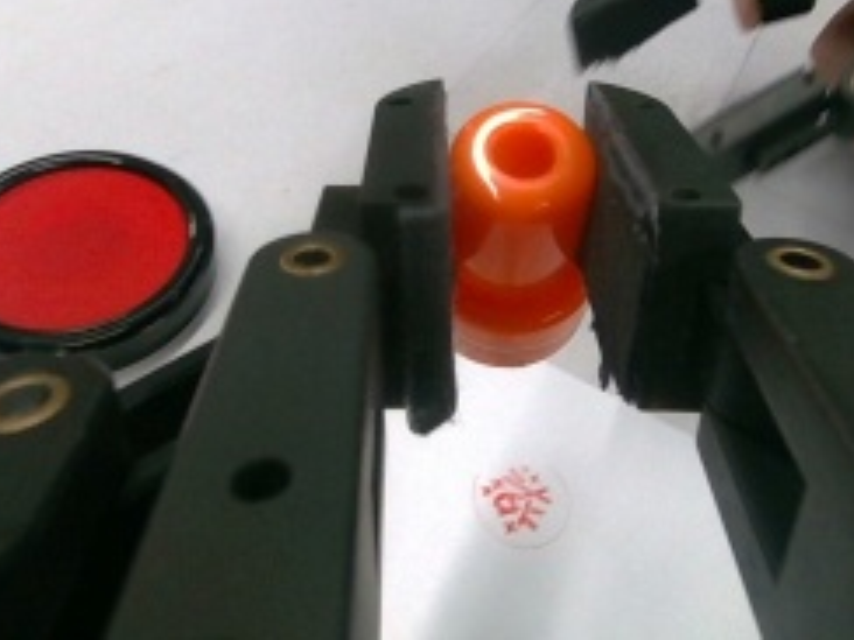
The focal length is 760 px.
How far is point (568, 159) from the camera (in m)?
0.10
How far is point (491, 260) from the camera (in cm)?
10.2
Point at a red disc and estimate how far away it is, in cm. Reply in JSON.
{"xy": [71, 246], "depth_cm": 19.4}
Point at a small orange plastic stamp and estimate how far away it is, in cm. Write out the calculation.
Position in the image: (519, 148)
Edges: (523, 103), (523, 361)
Size in the image = 361 - 103 = 258 px
Real size ≈ 3.7 cm
Distance from the camera = focal length * real size / size in the image = 760 * 3.7 / 258 = 10.9 cm
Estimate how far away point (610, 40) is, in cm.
21.5
